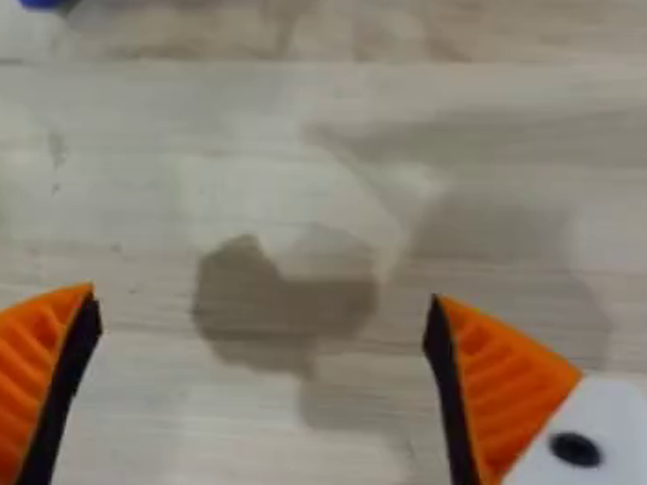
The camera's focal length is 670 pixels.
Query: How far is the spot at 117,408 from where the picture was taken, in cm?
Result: Approximately 34.5 centimeters.
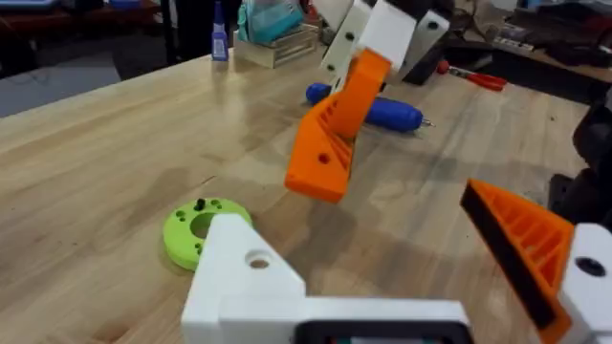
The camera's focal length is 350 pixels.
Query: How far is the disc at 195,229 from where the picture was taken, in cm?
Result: Approximately 36.5 centimeters.
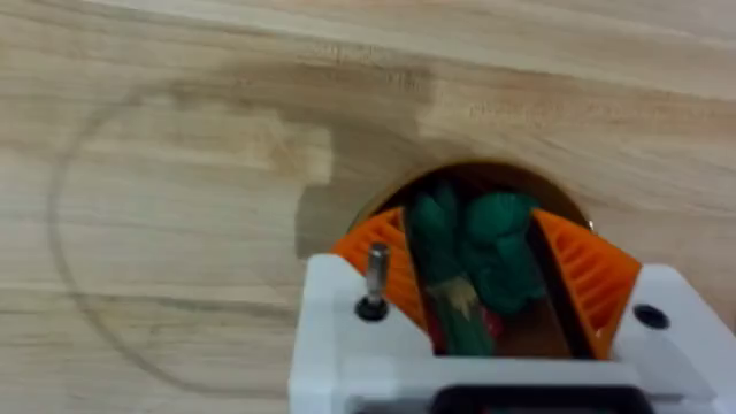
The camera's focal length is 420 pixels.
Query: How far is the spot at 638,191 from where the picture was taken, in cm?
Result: Approximately 32.1 centimeters.
